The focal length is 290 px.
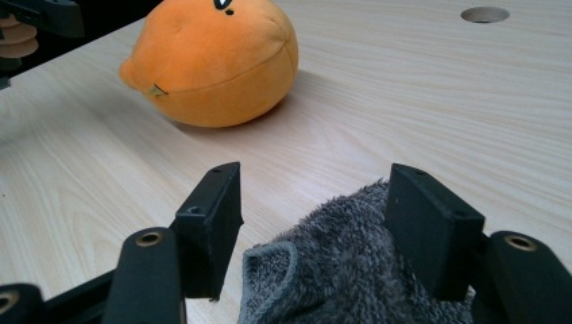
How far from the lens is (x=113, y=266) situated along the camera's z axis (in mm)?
191

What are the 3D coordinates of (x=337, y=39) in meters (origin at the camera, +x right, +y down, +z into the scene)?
(0.066, -0.153, 0.366)

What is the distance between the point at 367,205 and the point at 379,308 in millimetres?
50

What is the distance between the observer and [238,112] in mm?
242

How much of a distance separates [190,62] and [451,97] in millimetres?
217

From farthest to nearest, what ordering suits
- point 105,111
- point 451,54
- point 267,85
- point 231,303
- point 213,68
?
point 105,111 → point 451,54 → point 267,85 → point 213,68 → point 231,303

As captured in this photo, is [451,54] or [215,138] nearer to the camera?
[215,138]

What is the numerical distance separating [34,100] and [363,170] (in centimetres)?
44.6

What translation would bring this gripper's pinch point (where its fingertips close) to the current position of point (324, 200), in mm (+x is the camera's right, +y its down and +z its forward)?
(18, 20, 88)

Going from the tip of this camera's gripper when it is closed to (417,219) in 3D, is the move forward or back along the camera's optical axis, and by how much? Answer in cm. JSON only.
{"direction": "back", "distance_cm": 3.3}

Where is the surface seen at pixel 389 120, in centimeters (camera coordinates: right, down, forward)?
(8.7, -3.4, 24.5)

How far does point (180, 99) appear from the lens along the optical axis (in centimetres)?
22.7

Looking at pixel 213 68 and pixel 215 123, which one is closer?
pixel 213 68

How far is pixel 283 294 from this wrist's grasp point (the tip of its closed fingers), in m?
0.054

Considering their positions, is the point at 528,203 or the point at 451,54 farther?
the point at 451,54

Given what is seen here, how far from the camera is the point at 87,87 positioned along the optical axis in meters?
0.395

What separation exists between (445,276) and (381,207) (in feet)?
0.235

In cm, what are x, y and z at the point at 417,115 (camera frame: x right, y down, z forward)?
(11.0, -3.9, 24.4)

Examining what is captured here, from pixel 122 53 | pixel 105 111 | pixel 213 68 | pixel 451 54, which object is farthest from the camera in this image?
pixel 122 53

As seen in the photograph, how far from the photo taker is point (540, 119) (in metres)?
0.218

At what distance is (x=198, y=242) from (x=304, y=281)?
7.5 cm

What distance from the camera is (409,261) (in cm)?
8.3

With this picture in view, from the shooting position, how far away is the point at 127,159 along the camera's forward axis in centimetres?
26.8

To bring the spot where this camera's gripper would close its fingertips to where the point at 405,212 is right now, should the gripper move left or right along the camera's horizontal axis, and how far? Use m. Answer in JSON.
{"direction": "right", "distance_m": 0.026}

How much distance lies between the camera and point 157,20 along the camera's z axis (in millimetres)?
223

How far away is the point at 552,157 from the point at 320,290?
18.3 cm

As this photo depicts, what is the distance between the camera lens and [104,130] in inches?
12.20
